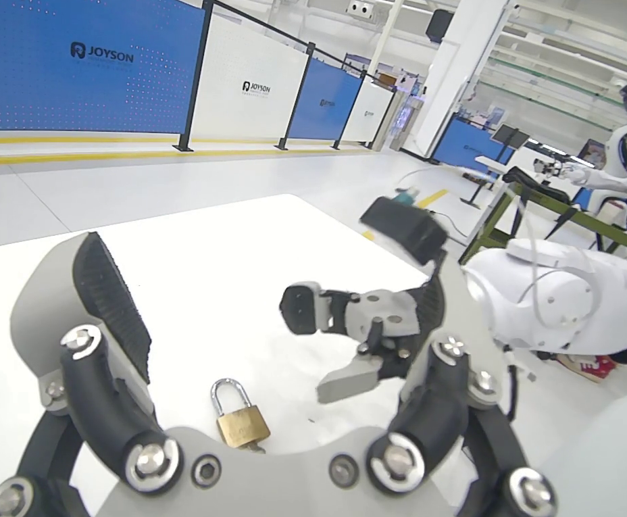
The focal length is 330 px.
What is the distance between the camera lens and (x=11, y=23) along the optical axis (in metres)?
1.301

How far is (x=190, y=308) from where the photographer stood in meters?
0.434

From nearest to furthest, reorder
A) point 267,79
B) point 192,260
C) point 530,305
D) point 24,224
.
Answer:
1. point 530,305
2. point 192,260
3. point 24,224
4. point 267,79

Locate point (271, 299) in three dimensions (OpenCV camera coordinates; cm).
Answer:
(-6.6, 6.5, 51.2)

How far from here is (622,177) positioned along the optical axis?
213.0cm

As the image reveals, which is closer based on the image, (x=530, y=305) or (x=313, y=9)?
(x=530, y=305)

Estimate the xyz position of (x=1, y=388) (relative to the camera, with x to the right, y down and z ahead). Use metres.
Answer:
(-0.285, 0.121, 0.264)

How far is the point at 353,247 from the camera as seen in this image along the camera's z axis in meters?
0.771

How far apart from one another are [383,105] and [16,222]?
5.088m

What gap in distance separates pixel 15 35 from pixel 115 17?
56.1cm

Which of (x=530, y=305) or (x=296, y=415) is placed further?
(x=296, y=415)

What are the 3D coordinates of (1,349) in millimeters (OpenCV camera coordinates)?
(-314, 93, 291)

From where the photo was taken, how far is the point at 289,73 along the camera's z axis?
314.9 cm

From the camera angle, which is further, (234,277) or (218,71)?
(218,71)

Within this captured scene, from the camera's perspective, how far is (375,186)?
3.682 meters

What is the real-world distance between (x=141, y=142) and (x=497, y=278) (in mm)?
2714

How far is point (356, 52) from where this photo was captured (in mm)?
5572

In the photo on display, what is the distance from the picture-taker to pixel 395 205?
26.2cm

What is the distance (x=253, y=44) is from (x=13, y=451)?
3.111 meters

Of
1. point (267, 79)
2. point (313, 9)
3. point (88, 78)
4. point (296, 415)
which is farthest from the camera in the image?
point (313, 9)

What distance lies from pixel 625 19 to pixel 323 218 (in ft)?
21.099

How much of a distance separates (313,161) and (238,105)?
113.1 cm

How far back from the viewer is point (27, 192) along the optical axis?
1.381m
